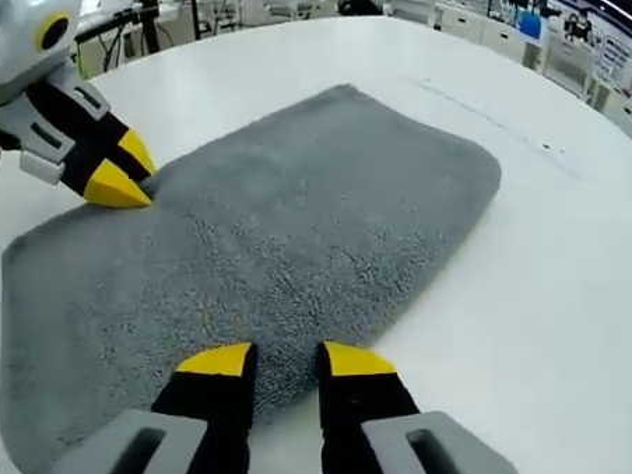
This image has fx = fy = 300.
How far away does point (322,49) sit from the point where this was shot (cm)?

about 46.3 cm

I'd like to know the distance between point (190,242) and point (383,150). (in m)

about 0.153 m

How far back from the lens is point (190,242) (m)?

about 0.155 m

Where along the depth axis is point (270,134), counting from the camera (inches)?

about 8.9 in

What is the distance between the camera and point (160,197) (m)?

about 0.177 m

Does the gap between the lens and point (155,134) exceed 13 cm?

yes

